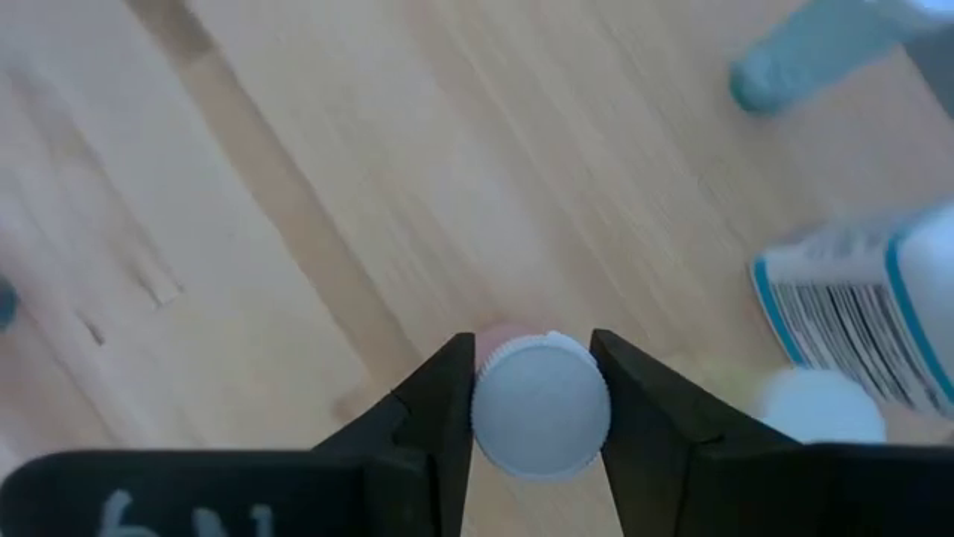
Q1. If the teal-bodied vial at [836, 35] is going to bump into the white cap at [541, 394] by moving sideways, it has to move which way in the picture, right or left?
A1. left

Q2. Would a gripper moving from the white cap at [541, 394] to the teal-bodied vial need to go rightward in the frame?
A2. yes

